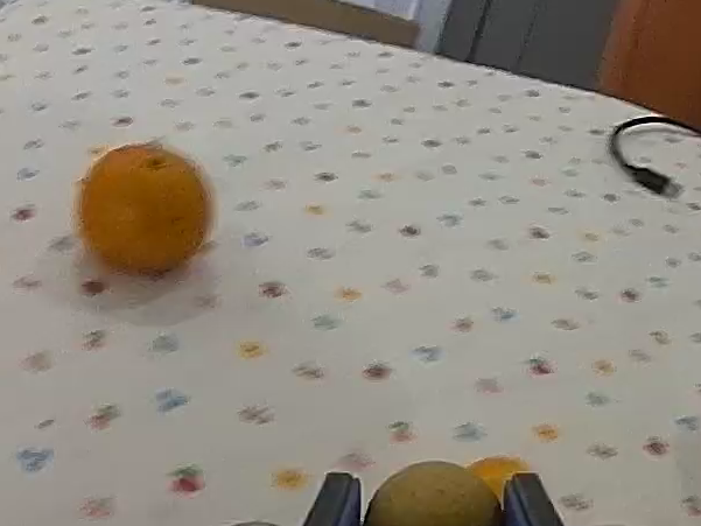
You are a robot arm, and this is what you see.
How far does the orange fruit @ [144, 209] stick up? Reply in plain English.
It's 3.4 centimeters tall.
